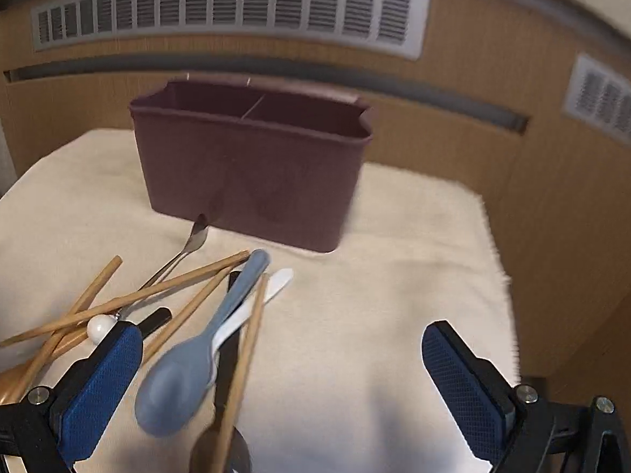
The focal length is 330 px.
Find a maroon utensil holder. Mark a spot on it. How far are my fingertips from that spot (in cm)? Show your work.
Where the fingertips would meet: pixel (285, 317), depth ≈ 12.9 cm
Maroon utensil holder: pixel (267, 162), depth ≈ 22.7 cm
Ahead = object depth - fingertip depth = 22.7 - 12.9 = 9.8 cm
Right of the fingertips ≈ -1.1 cm
Down from the fingertips ≈ -8.0 cm
Total distance = sqrt(ahead^2 + right^2 + down^2) = sqrt(9.8^2 + (-1.1)^2 + (-8.0)^2) = 12.7 cm
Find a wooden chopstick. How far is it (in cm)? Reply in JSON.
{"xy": [228, 263], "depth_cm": 24.8}
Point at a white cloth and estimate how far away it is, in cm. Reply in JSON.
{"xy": [366, 469], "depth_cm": 13.8}
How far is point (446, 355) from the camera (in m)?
0.090
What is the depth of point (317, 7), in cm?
29.8
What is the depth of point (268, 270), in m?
0.252
